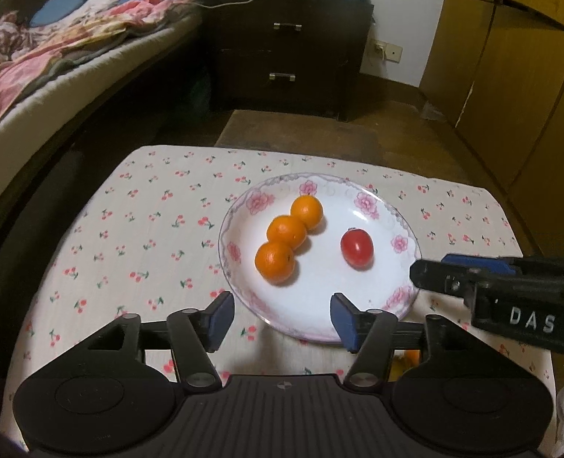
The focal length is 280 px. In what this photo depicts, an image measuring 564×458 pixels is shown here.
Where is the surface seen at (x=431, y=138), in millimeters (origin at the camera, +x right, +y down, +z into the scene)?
(677, -413, 1074)

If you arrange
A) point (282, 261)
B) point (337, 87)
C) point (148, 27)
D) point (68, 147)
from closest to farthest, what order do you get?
point (282, 261), point (68, 147), point (148, 27), point (337, 87)

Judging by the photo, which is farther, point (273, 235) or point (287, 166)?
point (287, 166)

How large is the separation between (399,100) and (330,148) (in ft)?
3.89

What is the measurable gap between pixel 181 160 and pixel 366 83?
125.9cm

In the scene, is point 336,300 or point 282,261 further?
point 282,261

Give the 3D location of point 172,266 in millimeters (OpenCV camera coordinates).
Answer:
(-104, 35, 245)

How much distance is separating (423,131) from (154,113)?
1125mm

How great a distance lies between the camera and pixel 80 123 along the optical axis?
0.30 m

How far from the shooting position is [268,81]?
916mm

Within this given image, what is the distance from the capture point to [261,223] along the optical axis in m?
0.27

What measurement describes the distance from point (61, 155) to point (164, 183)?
0.15m

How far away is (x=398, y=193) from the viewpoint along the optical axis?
34.1 cm

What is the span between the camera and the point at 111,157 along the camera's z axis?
0.39 meters

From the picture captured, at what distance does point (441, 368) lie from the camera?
0.06 m

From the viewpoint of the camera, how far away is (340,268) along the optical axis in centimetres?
25.7

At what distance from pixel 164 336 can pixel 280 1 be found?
986mm

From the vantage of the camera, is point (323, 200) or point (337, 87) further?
point (337, 87)

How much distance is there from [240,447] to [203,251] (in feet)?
0.77

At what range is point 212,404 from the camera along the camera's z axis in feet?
0.17

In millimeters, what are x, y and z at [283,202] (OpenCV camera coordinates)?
(1, -28, 294)

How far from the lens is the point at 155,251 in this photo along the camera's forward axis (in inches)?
9.97

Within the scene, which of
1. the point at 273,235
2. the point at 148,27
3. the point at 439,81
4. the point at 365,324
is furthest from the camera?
the point at 439,81
